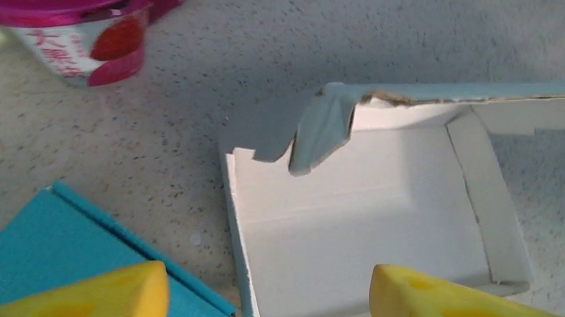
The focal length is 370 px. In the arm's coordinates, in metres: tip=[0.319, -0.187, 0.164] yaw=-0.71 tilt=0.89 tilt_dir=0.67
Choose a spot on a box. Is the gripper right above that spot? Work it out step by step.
Box: at (367, 225)
Where the gripper would land: (220, 292)
Gap right in the image ≈ 0.108 m
Gap up in the image ≈ 0.048 m
Image right, in the arm's axes = (cos(yaw), sin(yaw)) = (cos(-0.71), sin(-0.71)) = (0.758, -0.652)
Image up, in the arm's axes = (-sin(yaw), cos(yaw)) = (0.652, 0.758)
Move = gap right · image right + gap up · image up = 0.108 · (0.758, -0.652) + 0.048 · (0.652, 0.758) = (0.113, -0.034) m
Target = tip + move = (0.319, -0.187) + (0.113, -0.034) = (0.432, -0.221) m
Length of the move = √(0.113² + (-0.034)²) = 0.118 m
Lined up (within 0.02 m)? 0.118 ≥ 0.02, so no
